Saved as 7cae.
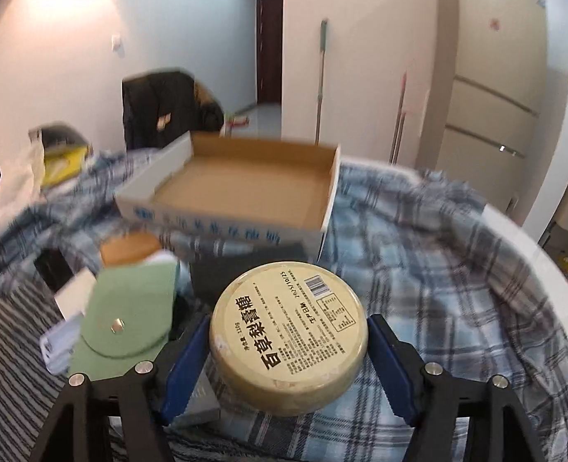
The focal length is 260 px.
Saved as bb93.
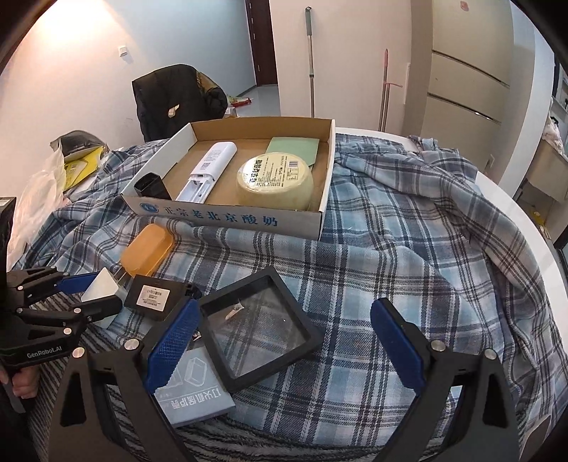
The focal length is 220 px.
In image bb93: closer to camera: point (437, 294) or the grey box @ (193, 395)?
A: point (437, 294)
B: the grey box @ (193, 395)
B
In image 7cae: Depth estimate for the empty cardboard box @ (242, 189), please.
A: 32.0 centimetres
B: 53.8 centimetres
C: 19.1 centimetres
A
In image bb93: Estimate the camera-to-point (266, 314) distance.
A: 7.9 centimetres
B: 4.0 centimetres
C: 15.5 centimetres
C
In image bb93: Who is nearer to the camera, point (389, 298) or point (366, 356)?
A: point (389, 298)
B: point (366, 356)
B
